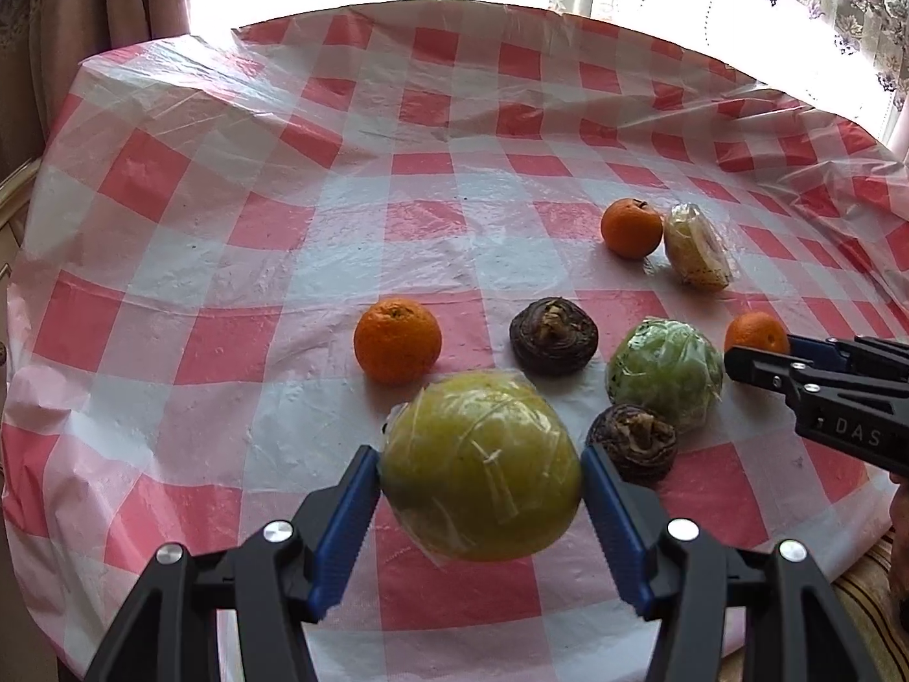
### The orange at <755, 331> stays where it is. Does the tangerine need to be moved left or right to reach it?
right

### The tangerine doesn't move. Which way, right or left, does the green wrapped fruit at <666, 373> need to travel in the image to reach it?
left

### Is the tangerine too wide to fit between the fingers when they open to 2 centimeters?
yes

